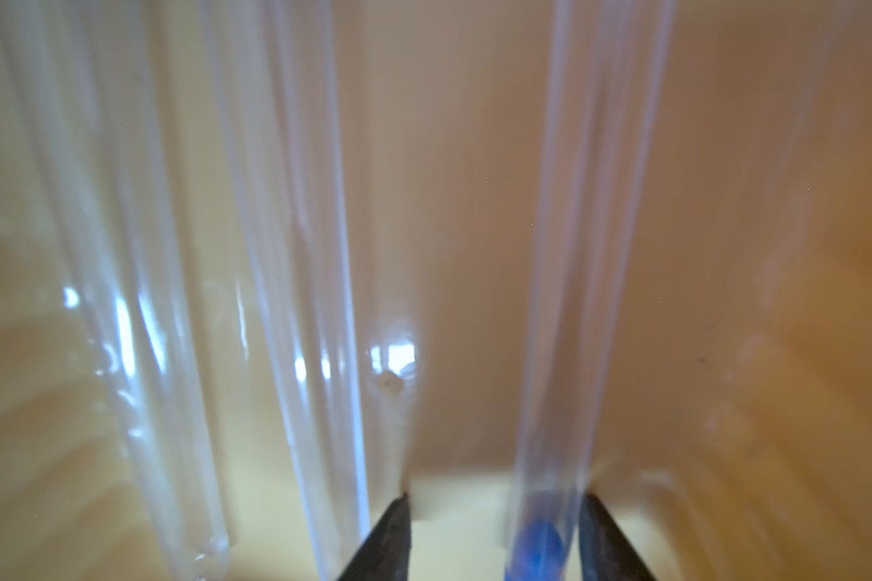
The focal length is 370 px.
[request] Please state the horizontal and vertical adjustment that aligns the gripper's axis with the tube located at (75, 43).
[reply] 68 millimetres left, then 97 millimetres up.
